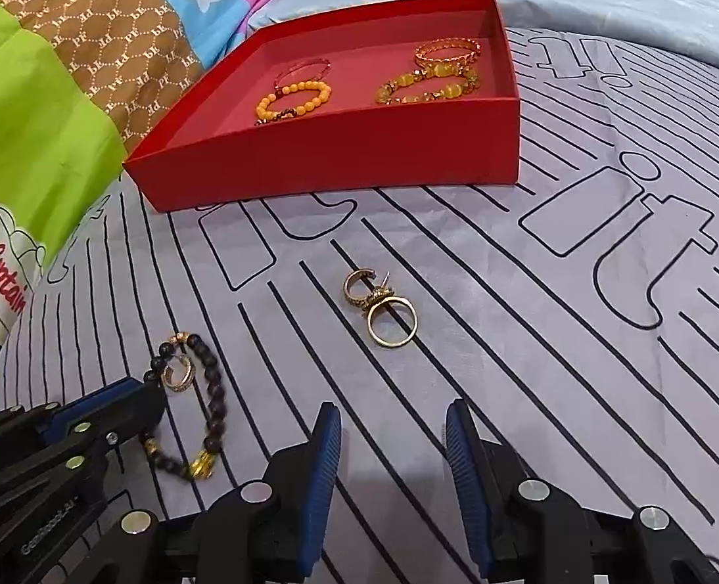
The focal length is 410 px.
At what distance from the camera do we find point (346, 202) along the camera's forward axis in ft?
0.71

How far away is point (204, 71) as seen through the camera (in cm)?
41.7

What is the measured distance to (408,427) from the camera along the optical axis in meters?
0.14

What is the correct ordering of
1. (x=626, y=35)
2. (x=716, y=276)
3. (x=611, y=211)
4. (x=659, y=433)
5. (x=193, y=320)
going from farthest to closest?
(x=626, y=35) → (x=193, y=320) → (x=611, y=211) → (x=716, y=276) → (x=659, y=433)

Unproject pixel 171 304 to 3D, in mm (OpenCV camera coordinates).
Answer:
(-104, 6, 210)

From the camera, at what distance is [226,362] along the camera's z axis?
17.7 cm

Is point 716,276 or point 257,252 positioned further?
point 257,252

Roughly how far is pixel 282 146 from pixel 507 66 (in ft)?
0.44

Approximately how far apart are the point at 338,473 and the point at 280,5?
1.897 ft

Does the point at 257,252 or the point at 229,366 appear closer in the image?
the point at 229,366

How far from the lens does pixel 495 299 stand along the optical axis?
6.31 inches

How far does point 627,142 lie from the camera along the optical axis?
0.647 ft

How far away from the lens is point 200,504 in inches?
5.50

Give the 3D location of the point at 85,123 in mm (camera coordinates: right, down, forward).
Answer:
(-275, -170, 314)

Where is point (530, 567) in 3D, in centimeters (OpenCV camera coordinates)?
(3.0, 5.0, 5.6)

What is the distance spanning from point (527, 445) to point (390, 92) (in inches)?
10.23

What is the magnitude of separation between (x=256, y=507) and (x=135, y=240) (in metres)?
0.25

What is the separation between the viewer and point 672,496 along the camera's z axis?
95 mm

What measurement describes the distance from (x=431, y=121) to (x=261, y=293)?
0.375 feet

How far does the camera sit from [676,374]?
118mm

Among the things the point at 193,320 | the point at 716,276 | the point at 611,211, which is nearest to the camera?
the point at 716,276

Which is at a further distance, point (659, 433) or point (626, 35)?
point (626, 35)

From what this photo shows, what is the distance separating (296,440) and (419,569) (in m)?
0.07
